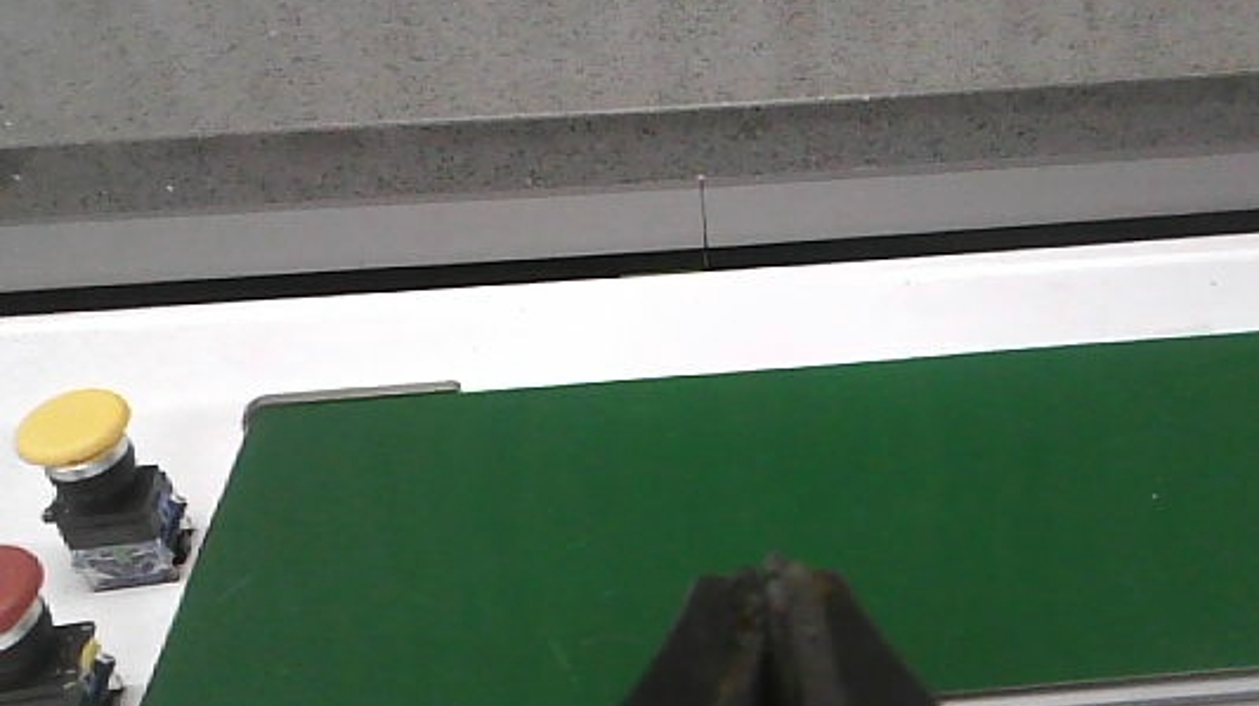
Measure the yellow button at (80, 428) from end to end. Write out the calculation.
Real size ≈ 3.6 cm
Endpoints: (20, 428), (124, 428)
Size in pixels = 124 - 20 = 104 px
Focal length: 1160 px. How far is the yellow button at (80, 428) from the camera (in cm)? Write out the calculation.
Distance from the camera = focal length * real size / size in pixels = 1160 * 3.6 / 104 = 40.2 cm
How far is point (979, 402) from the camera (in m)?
0.42
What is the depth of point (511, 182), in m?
0.56
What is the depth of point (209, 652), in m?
0.35
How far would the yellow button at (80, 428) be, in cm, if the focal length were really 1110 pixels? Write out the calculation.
Distance from the camera = focal length * real size / size in pixels = 1110 * 3.6 / 104 = 38.4 cm
